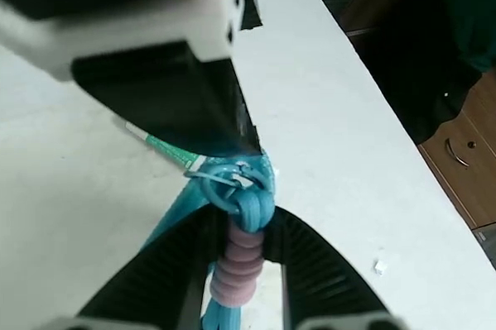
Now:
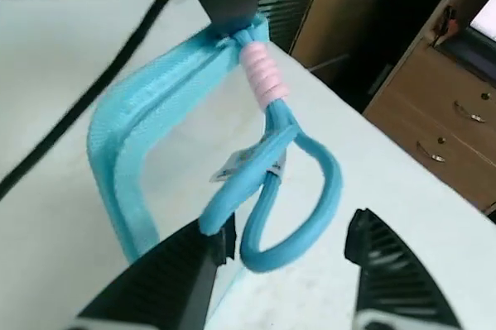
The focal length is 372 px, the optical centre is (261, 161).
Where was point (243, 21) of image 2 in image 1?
moved
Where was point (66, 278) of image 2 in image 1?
[82, 188]
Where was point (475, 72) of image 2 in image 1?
out of view
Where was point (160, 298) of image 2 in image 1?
on the gripper
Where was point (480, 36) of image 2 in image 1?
out of view
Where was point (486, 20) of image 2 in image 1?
out of view
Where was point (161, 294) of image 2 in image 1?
on the gripper
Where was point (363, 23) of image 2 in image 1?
out of view
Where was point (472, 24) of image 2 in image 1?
out of view
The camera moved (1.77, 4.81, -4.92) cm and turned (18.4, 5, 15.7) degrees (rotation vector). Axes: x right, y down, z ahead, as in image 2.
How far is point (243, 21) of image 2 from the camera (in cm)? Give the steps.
Same point in image 1: it moved, so can't triangulate
Depth ≈ 15.8 cm
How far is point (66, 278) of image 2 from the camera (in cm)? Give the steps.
Same point in image 1: (82, 188)
Lens distortion: small
Without the rotation = (82, 188) rotated by (-18.4, -5, -15.7) degrees = (53, 381)
Parallax in y = 381 - 278 = 103 px
Pixels from centre = 381 - 161 = 220 px
Depth = (focal length × move down - pixels from centre × move ahead) / parallax = (372 × 4.81 - 220 × (-4.92)) / 103 = (1789.32 - (-1082.4)) / 103 = 2871.72 / 103 = 27.9 cm
